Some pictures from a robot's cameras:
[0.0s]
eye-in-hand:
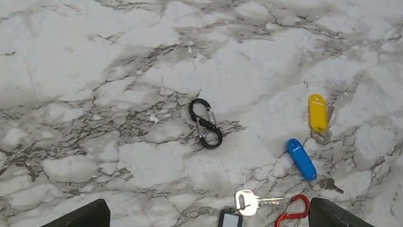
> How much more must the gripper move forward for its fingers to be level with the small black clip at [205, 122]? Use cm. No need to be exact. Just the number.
16
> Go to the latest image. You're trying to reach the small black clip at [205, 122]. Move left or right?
left
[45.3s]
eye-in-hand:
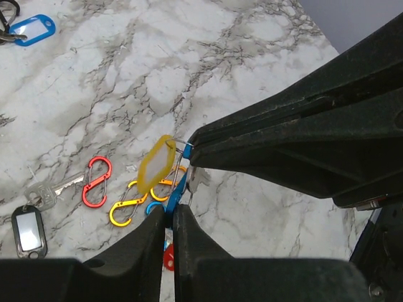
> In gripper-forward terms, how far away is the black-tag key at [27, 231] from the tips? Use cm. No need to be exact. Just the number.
3
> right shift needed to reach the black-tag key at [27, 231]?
no
